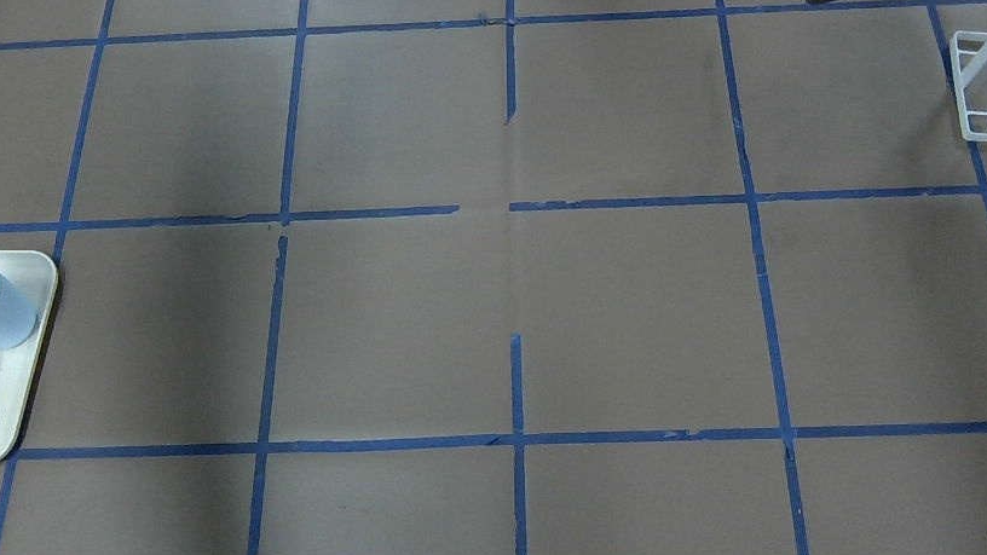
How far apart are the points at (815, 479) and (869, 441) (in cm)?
6.3
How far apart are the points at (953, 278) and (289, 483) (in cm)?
66.7
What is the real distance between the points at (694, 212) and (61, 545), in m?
0.680
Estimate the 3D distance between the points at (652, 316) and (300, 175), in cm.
39.9
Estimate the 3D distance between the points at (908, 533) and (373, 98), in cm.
67.8
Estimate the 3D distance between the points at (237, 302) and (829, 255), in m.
0.595
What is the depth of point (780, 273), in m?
0.835
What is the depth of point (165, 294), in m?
0.864
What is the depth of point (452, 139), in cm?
91.8
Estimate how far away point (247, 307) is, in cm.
85.5
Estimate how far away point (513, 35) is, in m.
0.974
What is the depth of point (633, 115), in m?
0.919
